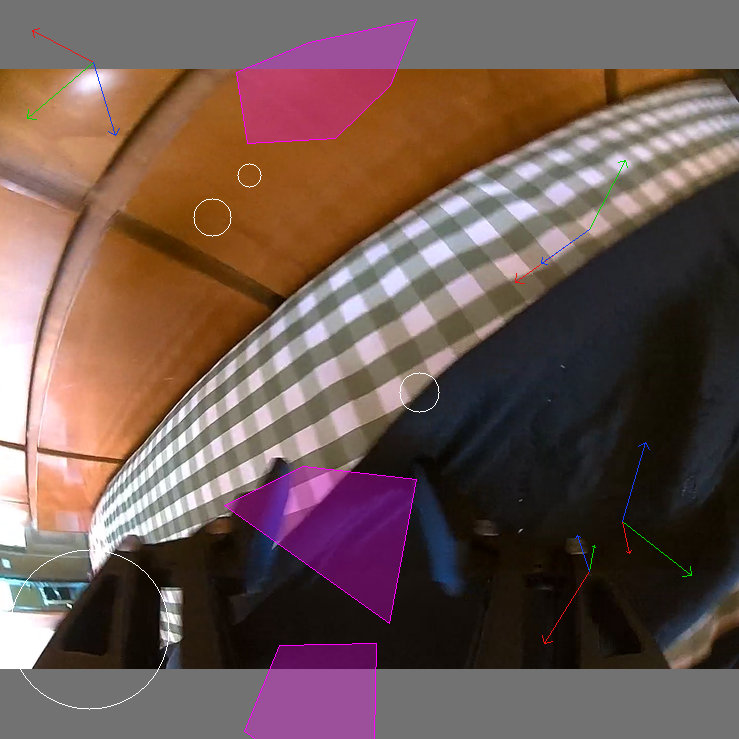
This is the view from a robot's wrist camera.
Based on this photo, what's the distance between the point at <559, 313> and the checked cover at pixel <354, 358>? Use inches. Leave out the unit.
4.4
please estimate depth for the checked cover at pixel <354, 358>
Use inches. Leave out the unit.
7.2
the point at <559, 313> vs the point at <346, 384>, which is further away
point at <346, 384>
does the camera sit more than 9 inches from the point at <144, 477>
Yes
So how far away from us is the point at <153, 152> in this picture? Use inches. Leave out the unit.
4.3
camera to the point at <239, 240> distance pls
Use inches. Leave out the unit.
7.2
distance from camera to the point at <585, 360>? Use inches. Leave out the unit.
4.6
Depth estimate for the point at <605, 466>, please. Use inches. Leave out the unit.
4.0
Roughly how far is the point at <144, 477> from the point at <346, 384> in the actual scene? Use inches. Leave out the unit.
12.2
